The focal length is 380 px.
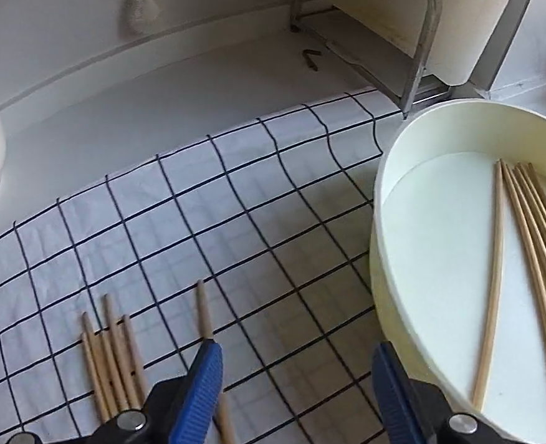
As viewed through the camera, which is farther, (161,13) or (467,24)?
(161,13)

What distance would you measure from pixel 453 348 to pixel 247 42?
42.7 centimetres

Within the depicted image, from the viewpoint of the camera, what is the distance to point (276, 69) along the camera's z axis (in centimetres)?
42.9

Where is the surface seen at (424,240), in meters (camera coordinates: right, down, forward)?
(0.113, 0.013, 0.270)

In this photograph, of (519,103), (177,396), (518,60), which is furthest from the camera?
(519,103)

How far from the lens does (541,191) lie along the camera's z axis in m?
0.296

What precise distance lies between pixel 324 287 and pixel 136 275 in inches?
5.66

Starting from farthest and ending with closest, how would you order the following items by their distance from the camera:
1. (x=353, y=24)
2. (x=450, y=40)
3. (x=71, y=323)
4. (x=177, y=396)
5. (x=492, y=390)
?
(x=353, y=24), (x=450, y=40), (x=71, y=323), (x=492, y=390), (x=177, y=396)

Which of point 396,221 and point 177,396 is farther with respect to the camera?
point 396,221

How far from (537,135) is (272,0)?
0.357m

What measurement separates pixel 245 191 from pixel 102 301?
0.482 ft

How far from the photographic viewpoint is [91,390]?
0.229 m

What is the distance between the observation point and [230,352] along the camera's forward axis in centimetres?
24.9

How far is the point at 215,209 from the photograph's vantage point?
0.312 meters

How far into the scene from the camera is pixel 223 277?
0.918 feet

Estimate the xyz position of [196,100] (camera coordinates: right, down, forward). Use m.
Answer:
(-0.084, -0.133, 0.397)

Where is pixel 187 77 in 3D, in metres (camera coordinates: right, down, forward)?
(-0.101, -0.170, 0.420)

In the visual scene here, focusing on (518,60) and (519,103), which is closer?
(518,60)

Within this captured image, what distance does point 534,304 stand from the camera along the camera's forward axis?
239 mm

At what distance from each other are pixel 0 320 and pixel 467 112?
0.431m

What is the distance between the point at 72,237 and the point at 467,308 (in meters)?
0.312

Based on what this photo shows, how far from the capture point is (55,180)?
1.110 ft

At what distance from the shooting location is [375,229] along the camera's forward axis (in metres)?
0.208
